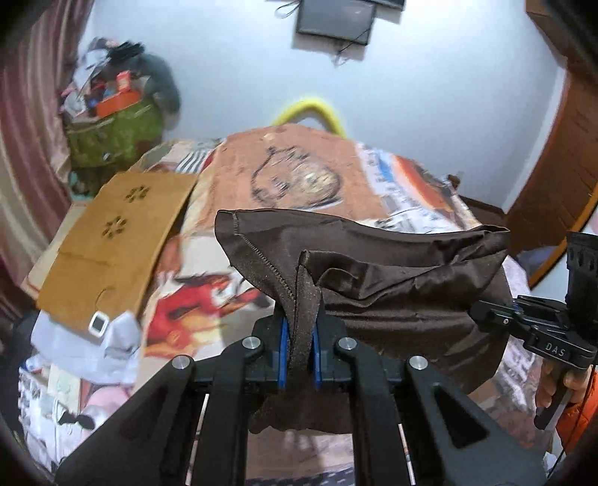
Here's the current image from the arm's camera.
From the camera, how far is the cardboard sheet near <112, 243> (cm)?

39.5

From the camera, how far is the point at <466, 152> (cm)?

135.3

From the camera, how far is the orange-brown cloth near <292, 168> (cm)?

57.2

From the camera, how far is the point at <269, 257> (cm)?

11.2

From the camera, how far is the point at <388, 83> (cm)?

107.9

From the camera, how far is the point at <167, 196> (cm)?

52.6

How far off is the point at <320, 199> from whoever took this picture (cm)?

52.7

How far into the scene is the point at <123, 210>, counting from the camera (cm)?

46.7

